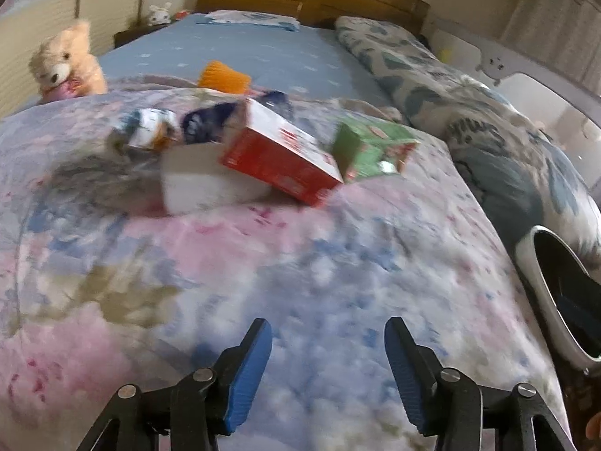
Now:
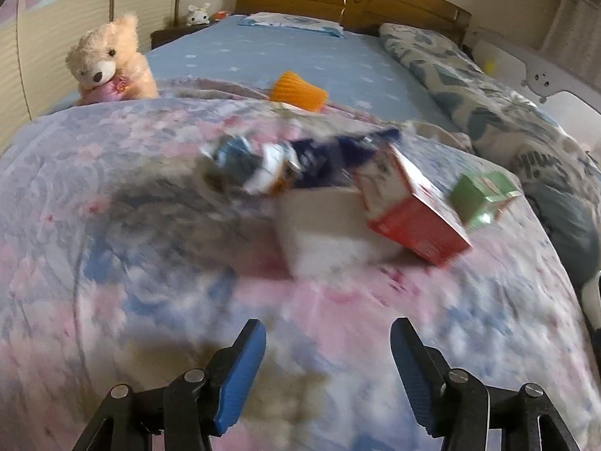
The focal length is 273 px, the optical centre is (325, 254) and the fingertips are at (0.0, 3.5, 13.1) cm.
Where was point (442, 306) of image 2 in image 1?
[308, 238]
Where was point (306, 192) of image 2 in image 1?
[183, 146]
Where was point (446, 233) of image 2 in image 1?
[305, 168]
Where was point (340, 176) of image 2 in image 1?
[217, 132]
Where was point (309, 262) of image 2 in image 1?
[177, 200]
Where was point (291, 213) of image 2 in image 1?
[166, 162]
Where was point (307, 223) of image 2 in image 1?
[175, 166]
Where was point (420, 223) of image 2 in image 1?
[271, 157]
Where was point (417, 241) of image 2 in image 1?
[279, 178]
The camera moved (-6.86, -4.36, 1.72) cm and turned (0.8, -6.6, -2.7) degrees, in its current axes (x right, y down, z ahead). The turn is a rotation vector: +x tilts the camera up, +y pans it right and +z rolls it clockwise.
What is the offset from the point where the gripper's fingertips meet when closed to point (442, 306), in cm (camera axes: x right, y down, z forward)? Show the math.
Match in image 1: (308, 238)
Lens distortion: too large to triangulate
Estimated depth: about 17.0 cm
Right of the camera: about 7.9 cm
Down from the camera: about 3.5 cm
Offset = (right, down, depth) - fingertips = (7.9, 3.5, 17.0) - (0.0, 3.5, 13.1) = (7.9, 0.0, 3.9) cm
Between the fingers? no
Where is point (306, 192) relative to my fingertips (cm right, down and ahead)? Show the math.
Match in image 1: (183, 146)
Lens distortion: too large to triangulate
Estimated depth: about 16.2 cm
Right of the camera = (x - centre x) * depth / focal length = (306 - 325) * 16.2 / 273 = -1.1 cm
Down from the camera = (y - centre y) * depth / focal length = (192 - 254) * 16.2 / 273 = -3.7 cm
Offset = (right, down, depth) - fingertips = (-1.1, -3.7, 16.2) - (0.0, 3.5, 13.1) = (-1.1, -7.2, 3.1) cm
Between the fingers? no
